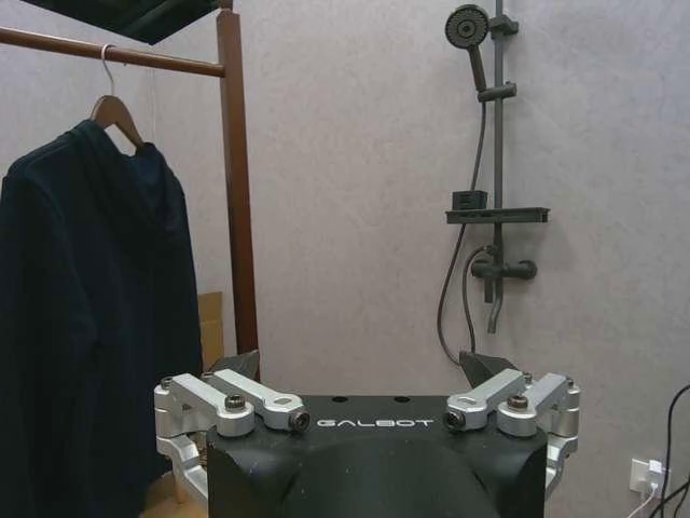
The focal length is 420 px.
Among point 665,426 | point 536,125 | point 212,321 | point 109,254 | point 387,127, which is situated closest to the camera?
point 109,254

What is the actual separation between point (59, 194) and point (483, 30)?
1.092 m

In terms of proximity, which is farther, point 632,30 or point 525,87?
point 525,87

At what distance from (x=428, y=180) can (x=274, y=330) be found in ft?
3.396

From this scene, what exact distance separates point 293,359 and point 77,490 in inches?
55.11

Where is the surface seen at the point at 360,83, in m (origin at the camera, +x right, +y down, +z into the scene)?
(0.078, -0.679, 1.605)

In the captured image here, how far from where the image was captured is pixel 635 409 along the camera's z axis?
1142 mm

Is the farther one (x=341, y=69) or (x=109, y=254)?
(x=341, y=69)

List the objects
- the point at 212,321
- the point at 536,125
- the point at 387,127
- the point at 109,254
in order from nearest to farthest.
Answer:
1. the point at 109,254
2. the point at 536,125
3. the point at 387,127
4. the point at 212,321

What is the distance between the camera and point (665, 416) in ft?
3.540

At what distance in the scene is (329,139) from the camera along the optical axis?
67.81 inches

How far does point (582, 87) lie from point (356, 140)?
30.63 inches

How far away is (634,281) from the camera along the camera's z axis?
1.120 m

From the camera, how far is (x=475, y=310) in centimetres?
139.6

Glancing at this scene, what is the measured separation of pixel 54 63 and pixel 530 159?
2.296 metres

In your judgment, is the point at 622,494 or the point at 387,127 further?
the point at 387,127

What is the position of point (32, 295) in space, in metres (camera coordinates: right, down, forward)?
(-0.397, 0.043, 0.539)

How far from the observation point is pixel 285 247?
1.930m

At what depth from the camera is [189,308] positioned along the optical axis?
751 mm

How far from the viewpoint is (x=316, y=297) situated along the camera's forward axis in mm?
1833

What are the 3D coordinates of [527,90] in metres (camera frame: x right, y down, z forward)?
(0.558, -0.510, 1.246)

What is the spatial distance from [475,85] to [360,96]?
1.617 ft

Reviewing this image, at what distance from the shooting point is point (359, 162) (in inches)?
64.52
